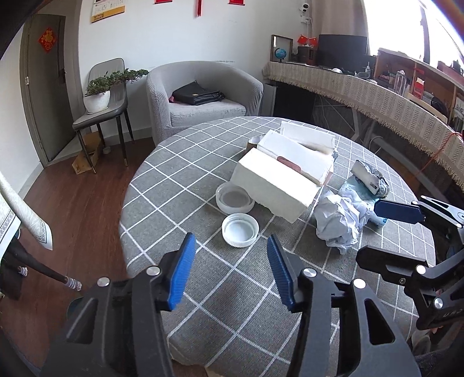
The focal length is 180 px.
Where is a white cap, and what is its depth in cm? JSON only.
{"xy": [240, 229], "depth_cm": 15.5}
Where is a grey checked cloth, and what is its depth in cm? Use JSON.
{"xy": [231, 324], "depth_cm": 9.5}
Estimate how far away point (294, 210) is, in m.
0.147
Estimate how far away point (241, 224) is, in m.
0.160
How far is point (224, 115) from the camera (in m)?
1.010
